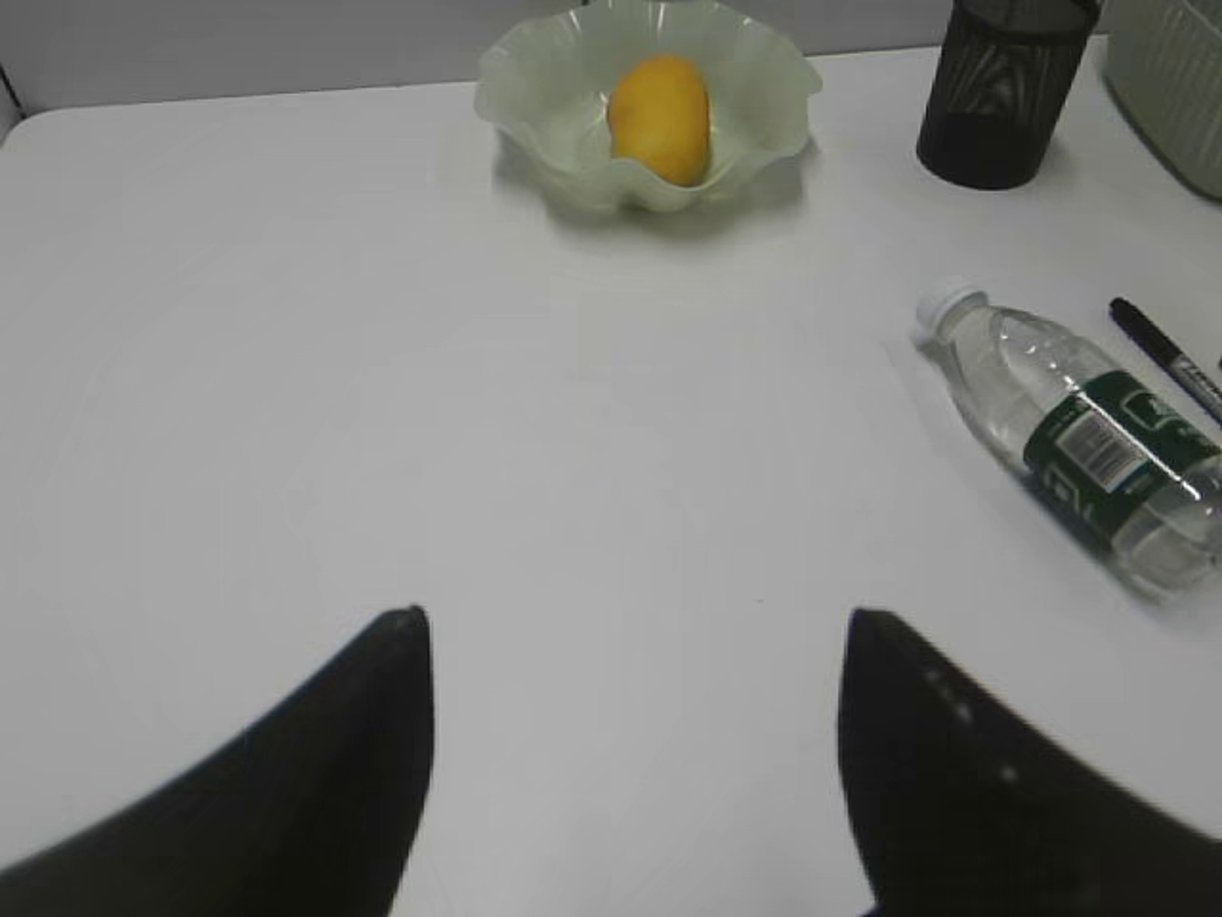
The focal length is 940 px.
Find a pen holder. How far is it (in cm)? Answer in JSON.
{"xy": [1005, 94], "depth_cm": 55.3}
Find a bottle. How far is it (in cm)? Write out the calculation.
Pixel: (1077, 436)
Edge pixels: (1024, 482), (1130, 372)
Apparent span = sqrt((1130 - 1024)^2 + (482 - 372)^2) = 153 px
True span: about 6.7 cm
Depth = focal length * true span / apparent span = 940 * 6.7 / 153 = 41.2 cm
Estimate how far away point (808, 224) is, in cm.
56.7
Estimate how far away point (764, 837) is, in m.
0.331
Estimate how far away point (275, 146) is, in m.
0.620
